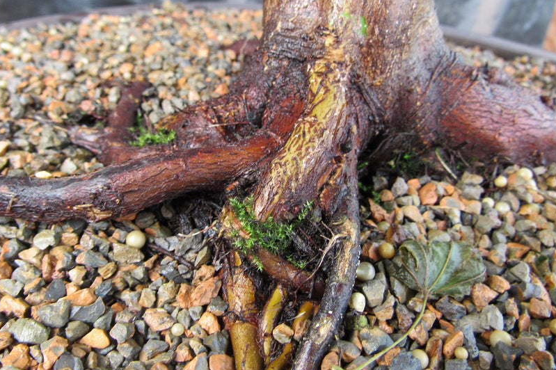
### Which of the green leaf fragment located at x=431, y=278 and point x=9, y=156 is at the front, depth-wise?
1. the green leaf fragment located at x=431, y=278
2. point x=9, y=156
1

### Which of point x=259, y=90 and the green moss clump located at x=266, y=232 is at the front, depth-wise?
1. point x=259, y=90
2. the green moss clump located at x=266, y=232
2

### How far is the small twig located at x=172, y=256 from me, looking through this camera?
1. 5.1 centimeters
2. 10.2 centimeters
2

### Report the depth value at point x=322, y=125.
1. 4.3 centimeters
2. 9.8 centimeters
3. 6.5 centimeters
2

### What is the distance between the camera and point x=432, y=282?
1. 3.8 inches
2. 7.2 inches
1

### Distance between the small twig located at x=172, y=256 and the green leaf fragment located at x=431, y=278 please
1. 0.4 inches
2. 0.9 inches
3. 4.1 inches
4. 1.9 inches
4

